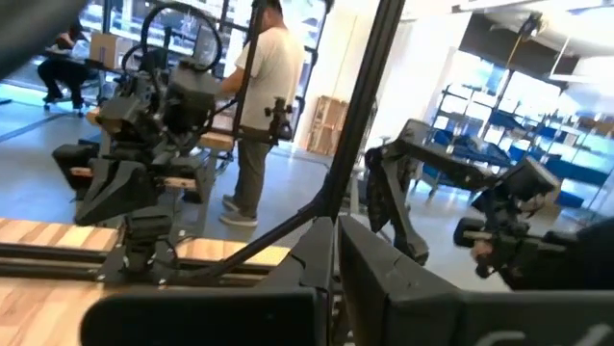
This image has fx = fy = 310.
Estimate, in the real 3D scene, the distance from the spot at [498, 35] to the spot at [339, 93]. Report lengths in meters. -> 2.39 metres
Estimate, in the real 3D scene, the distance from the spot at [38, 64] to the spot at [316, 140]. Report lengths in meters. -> 3.59 metres
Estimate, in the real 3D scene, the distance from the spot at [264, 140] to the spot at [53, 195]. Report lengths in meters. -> 1.63 metres
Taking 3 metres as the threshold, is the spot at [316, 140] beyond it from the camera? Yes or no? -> yes
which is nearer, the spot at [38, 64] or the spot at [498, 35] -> the spot at [38, 64]
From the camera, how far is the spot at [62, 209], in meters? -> 2.13 metres
